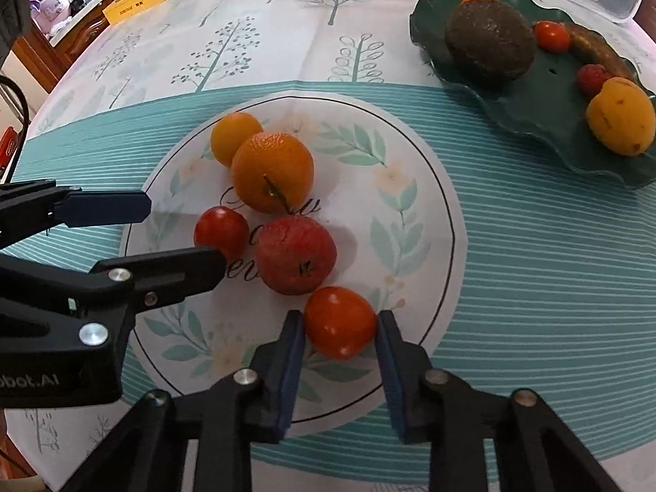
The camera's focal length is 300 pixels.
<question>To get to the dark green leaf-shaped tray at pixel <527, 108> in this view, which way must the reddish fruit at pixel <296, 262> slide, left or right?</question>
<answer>Right.</answer>
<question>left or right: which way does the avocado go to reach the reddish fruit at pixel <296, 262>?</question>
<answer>Left.</answer>
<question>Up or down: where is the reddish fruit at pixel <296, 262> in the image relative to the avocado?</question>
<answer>Down.</answer>
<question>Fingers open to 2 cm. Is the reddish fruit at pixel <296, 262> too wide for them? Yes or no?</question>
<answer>Yes.</answer>
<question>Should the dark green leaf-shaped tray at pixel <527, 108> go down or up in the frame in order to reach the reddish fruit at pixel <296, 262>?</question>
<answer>Down.</answer>
